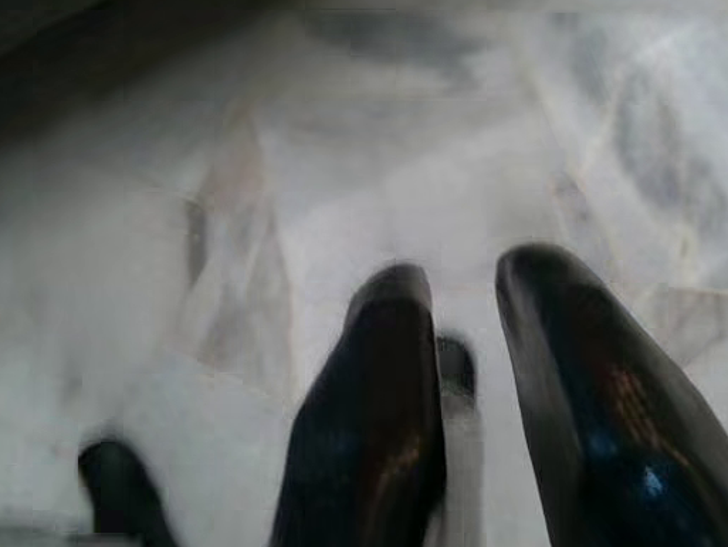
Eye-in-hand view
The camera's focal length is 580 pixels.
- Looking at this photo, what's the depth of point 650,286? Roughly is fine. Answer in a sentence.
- From the lens, point 650,286 is about 61cm away.
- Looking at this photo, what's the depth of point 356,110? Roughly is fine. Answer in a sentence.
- From the lens, point 356,110 is about 68cm away.
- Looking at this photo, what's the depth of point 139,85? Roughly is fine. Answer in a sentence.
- From the lens, point 139,85 is about 81cm away.
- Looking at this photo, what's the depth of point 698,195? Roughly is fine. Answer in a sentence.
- From the lens, point 698,195 is about 61cm away.
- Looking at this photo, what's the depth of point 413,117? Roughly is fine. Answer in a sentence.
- From the lens, point 413,117 is about 66cm away.
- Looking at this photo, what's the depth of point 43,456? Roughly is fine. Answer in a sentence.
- From the lens, point 43,456 is about 69cm away.
